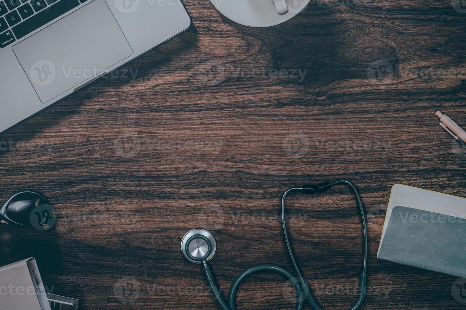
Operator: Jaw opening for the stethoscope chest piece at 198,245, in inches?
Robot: I'd put it at 1.8 in.
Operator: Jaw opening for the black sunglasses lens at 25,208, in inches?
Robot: I'd put it at 2.0 in.
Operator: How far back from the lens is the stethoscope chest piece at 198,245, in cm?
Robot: About 45.5 cm from the camera.
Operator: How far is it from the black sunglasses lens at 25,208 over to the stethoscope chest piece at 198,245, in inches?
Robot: My estimate is 8.8 in.
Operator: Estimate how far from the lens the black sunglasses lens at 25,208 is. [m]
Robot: Roughly 0.446 m from the viewpoint.
